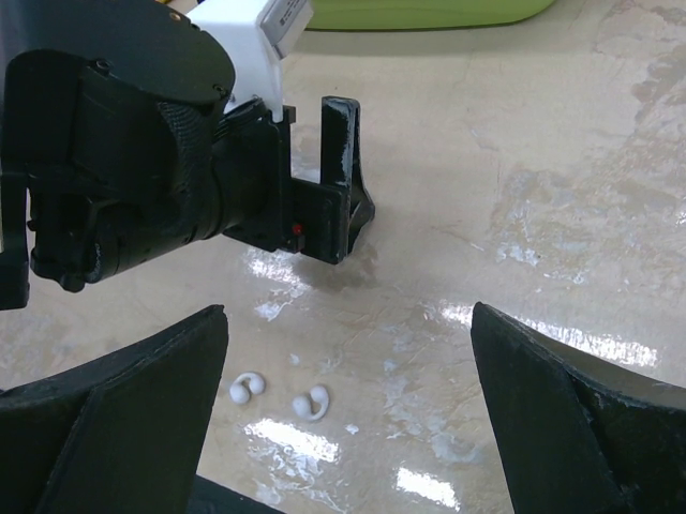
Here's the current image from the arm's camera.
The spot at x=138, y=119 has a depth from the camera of 5.4 inches.
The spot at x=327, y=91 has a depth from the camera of 15.8 inches.
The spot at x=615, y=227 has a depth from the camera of 11.7 inches.
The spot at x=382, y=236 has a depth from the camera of 13.6 inches.
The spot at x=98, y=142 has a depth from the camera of 5.6 inches.
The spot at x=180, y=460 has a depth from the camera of 4.3 inches.
